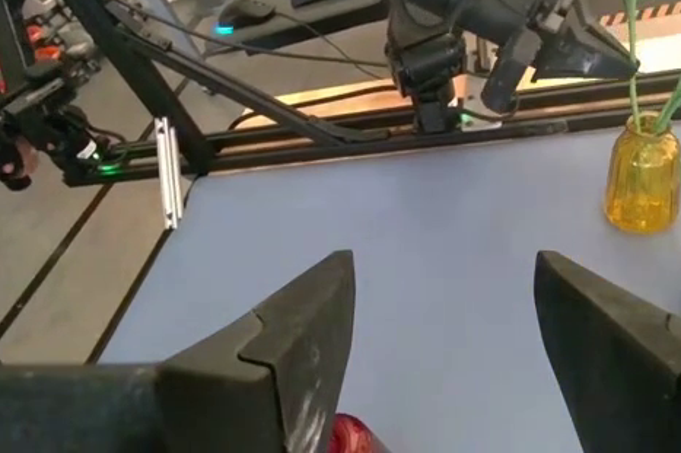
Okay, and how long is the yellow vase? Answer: 4.4 inches
